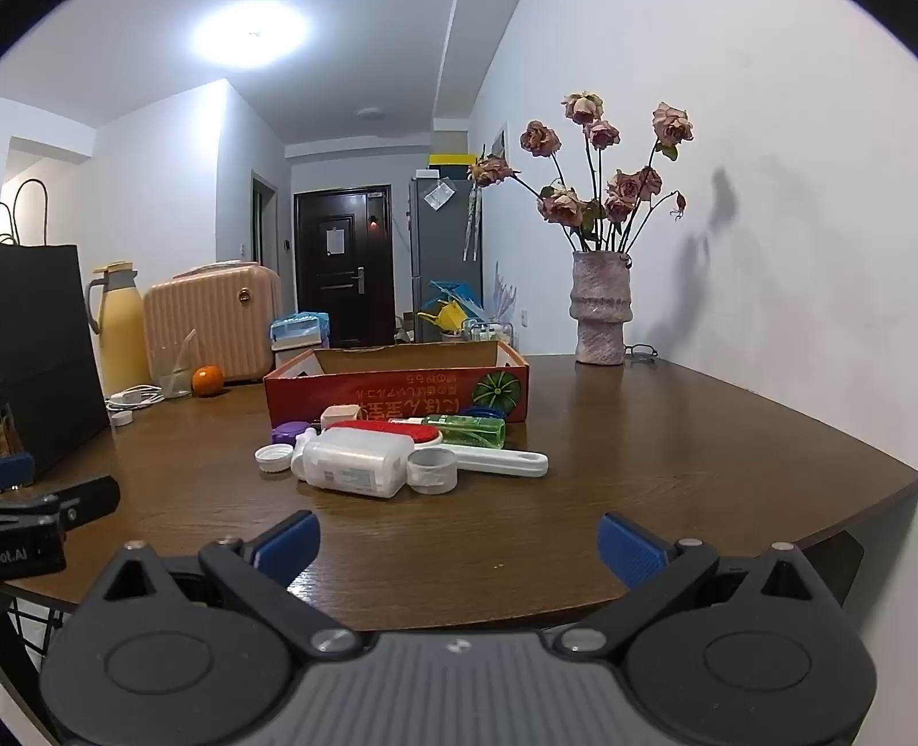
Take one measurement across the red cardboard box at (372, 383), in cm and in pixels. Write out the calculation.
Physical span ~ 32.4 cm
Edge pixels: (265, 386), (528, 381)
Apparent span = sqrt((528 - 265)**2 + (386 - 381)**2) = 263 px
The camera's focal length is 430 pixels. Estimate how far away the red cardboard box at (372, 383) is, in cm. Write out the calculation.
Distance from the camera = focal length * physical span / apparent span = 430 * 32.4 / 263 = 53.0 cm
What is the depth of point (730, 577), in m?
0.073
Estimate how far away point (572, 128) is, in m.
1.268
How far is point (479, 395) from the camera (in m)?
0.508
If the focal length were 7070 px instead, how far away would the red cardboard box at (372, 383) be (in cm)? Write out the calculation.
Distance from the camera = focal length * physical span / apparent span = 7070 * 32.4 / 263 = 871.0 cm
